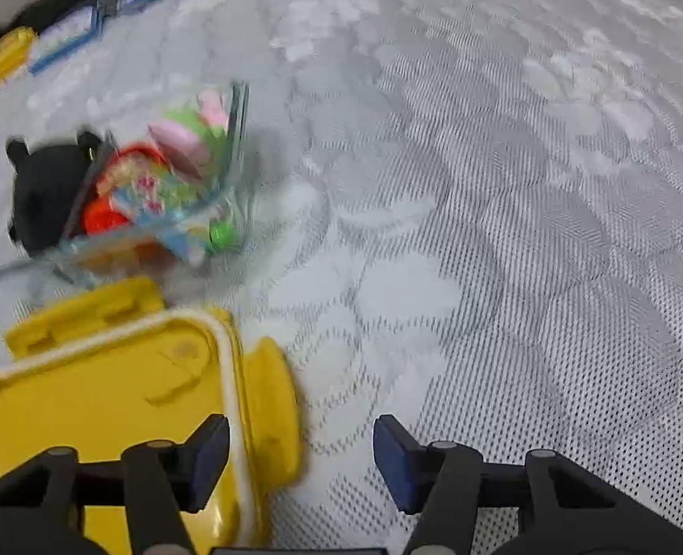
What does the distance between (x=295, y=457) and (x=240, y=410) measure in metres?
0.034

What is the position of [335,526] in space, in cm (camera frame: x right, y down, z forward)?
(-0.1, 9.2, 15.1)

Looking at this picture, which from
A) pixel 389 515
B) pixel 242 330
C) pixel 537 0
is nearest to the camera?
pixel 389 515

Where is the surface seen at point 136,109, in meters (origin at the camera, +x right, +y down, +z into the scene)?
(-0.195, -0.168, 0.389)

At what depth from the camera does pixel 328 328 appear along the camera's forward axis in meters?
0.203

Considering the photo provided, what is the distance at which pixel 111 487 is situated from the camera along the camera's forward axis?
0.248 ft

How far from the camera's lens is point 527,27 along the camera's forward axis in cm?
35.2

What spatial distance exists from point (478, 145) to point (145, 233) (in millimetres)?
195

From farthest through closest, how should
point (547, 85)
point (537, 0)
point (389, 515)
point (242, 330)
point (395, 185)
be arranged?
point (537, 0)
point (547, 85)
point (395, 185)
point (242, 330)
point (389, 515)

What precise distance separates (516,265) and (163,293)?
18.5cm

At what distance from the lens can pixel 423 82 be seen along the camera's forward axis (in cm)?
31.5

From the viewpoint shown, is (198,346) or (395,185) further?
(395,185)

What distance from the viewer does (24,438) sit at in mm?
192

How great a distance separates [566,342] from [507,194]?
0.093m

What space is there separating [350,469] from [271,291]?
0.097 m

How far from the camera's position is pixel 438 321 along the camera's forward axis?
19.5 centimetres

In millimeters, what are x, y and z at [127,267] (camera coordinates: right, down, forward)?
(-119, -7, 234)

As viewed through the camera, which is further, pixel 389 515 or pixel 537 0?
pixel 537 0

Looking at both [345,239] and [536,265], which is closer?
[536,265]

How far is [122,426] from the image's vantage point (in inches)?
7.40

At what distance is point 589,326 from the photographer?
180mm

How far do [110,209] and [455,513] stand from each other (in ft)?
0.760

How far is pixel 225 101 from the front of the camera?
0.266 metres
